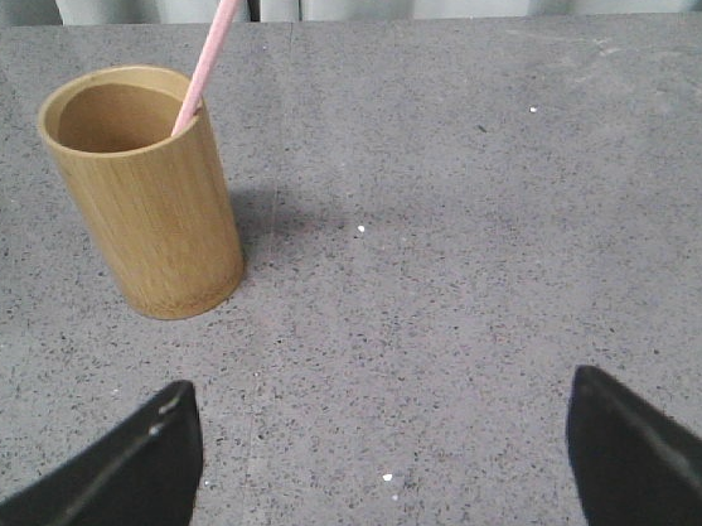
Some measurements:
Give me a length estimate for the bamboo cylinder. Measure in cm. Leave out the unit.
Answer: 14.8
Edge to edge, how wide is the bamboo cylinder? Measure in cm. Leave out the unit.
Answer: 7.5
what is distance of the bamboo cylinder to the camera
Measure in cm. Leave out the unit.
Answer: 30.5
